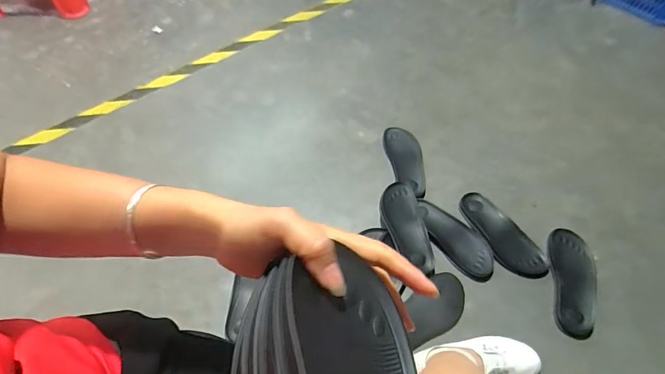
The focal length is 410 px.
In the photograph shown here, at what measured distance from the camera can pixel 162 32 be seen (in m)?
1.393

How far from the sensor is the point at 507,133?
108.2cm

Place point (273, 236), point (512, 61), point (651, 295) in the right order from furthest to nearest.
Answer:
1. point (512, 61)
2. point (651, 295)
3. point (273, 236)

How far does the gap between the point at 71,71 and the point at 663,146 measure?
1.737 m

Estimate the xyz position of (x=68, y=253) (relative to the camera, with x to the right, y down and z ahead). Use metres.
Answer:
(-0.221, 0.056, 0.340)

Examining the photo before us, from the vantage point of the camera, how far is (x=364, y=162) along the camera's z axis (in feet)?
3.489

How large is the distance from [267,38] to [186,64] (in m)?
0.279

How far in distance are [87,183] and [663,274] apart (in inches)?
41.77

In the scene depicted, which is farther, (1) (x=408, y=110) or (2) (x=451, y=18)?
(2) (x=451, y=18)

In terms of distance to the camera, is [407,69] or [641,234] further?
[407,69]

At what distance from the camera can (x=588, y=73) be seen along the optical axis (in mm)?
1193

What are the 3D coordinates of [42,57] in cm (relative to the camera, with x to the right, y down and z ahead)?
(-96.2, -42.9, 134.7)

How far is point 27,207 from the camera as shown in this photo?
0.316 metres

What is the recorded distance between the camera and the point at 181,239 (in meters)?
0.299

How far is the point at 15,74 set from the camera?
52.22 inches

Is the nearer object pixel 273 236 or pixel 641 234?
pixel 273 236

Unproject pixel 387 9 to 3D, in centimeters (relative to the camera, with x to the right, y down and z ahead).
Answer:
(18.8, -60.9, 139.3)

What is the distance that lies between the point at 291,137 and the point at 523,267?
2.169 ft

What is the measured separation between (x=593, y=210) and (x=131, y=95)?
1.289 meters

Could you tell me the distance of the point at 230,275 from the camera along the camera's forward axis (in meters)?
0.864

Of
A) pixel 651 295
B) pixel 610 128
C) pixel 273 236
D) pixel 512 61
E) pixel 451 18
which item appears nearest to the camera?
pixel 273 236

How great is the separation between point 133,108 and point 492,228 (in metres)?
1.040

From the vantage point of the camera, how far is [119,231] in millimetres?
308
